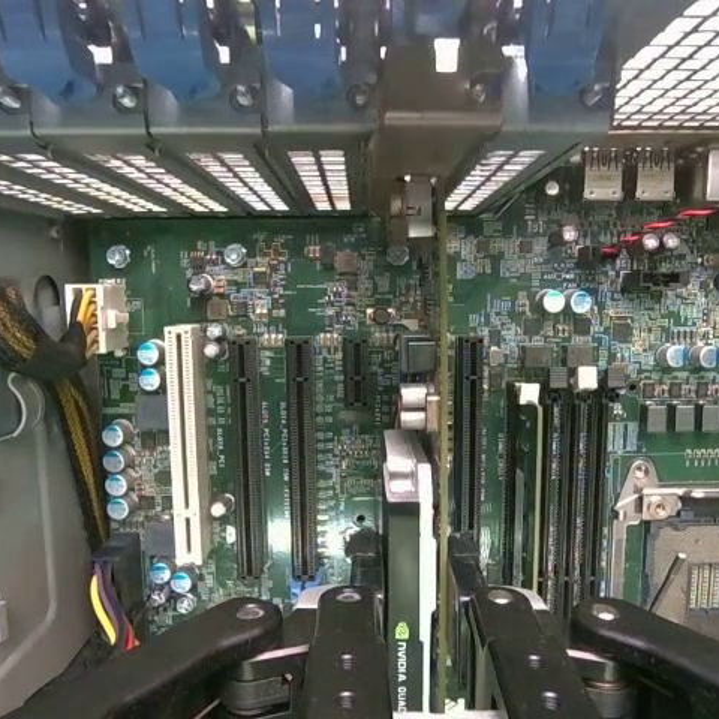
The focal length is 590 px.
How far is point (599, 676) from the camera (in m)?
0.093
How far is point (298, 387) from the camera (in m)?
0.215
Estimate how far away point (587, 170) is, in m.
0.195
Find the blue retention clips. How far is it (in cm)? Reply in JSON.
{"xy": [292, 36], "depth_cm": 8.9}
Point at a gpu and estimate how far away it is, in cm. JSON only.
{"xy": [411, 569], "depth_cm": 13.1}
